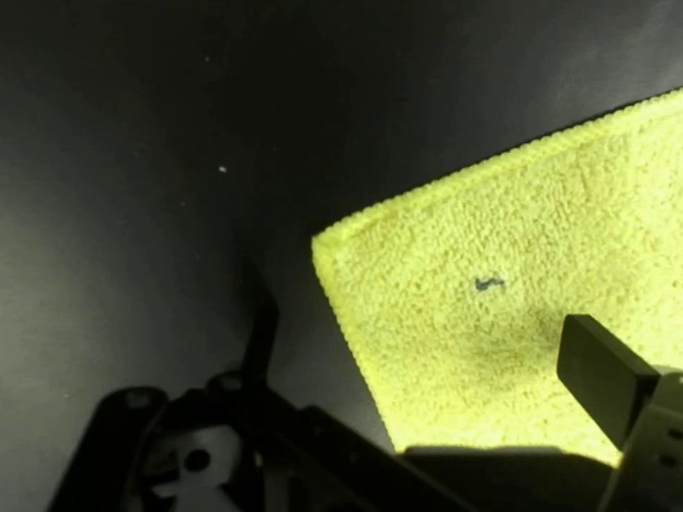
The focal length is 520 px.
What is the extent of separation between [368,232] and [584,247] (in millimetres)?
66

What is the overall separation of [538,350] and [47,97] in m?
0.160

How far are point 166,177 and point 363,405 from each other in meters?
0.096

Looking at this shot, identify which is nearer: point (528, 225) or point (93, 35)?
point (93, 35)

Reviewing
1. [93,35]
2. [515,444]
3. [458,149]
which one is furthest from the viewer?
[515,444]

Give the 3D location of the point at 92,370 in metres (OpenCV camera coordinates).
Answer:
(-0.076, 0.035, 0.157)

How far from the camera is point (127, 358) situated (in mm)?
158

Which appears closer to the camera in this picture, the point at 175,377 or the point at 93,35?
the point at 93,35

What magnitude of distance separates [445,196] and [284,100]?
5.3cm

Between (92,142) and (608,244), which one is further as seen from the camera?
(608,244)

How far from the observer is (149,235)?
0.147 metres

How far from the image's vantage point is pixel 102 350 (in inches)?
6.14

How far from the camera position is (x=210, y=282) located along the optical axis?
15.3 cm

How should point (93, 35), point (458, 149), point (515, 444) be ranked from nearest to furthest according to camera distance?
point (93, 35), point (458, 149), point (515, 444)

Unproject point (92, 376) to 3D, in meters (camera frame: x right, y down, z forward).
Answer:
(-0.077, 0.037, 0.158)

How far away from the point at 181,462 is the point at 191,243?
0.062 m

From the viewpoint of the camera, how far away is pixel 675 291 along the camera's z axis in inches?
6.59

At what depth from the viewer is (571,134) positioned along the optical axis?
0.151 meters

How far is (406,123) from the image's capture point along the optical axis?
0.481ft

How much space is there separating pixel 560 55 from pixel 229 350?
128 mm

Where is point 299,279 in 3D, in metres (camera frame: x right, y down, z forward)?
(-0.013, 0.007, 0.157)

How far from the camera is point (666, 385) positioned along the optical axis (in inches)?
4.63

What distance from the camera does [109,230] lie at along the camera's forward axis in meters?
0.145
